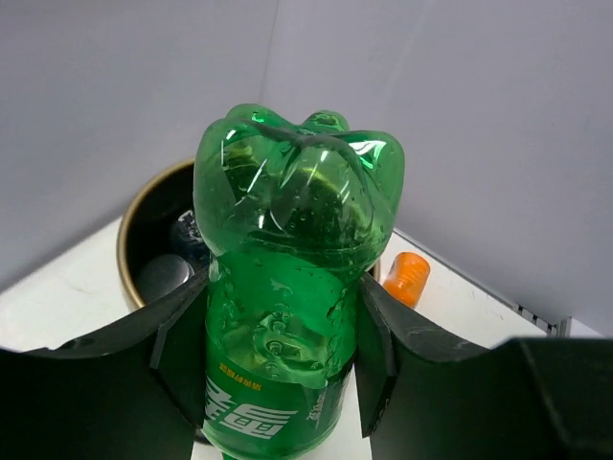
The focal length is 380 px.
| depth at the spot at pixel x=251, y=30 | 647 mm |
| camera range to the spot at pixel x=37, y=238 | 515 mm |
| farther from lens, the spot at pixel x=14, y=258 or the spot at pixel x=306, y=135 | The spot at pixel x=14, y=258 |
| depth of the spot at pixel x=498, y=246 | 695 mm |
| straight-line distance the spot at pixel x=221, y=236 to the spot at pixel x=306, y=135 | 36 mm |
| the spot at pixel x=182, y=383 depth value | 99 mm |
